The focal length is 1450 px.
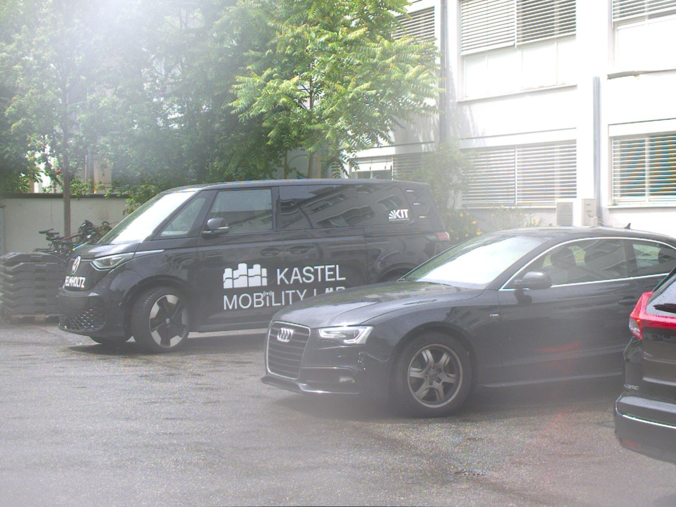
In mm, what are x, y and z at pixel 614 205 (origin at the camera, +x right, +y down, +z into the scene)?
(4854, -826, 25443)

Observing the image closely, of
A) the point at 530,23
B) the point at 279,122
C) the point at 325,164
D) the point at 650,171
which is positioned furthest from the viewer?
the point at 325,164

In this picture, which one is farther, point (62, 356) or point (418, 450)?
point (62, 356)

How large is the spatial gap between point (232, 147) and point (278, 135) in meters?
1.65

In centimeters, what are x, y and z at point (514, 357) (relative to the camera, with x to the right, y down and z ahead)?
(133, 77, 1092)

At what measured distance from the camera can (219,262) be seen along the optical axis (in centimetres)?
1601

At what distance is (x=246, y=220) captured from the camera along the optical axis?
59.0ft

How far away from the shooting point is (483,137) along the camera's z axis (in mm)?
29481

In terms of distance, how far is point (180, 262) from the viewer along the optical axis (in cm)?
1581

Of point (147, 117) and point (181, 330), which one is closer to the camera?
point (181, 330)

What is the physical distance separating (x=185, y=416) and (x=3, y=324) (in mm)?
9618

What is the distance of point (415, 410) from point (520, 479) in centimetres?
200

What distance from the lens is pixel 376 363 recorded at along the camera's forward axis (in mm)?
10519

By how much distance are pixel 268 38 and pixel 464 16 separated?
15.4 feet

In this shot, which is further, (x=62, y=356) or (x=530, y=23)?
(x=530, y=23)

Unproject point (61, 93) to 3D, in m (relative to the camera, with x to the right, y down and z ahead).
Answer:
(-5.15, -2.95, 26.82)

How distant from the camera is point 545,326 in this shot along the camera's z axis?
11043 millimetres

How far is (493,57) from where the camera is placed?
2936cm

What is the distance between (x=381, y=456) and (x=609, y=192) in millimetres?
16910

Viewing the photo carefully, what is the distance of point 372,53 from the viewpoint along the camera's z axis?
27.3 m

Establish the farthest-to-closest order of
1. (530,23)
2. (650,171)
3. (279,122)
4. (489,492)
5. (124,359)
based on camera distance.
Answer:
(530,23), (279,122), (650,171), (124,359), (489,492)

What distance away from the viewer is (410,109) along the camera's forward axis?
2727 centimetres

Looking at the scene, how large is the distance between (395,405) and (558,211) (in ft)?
55.1
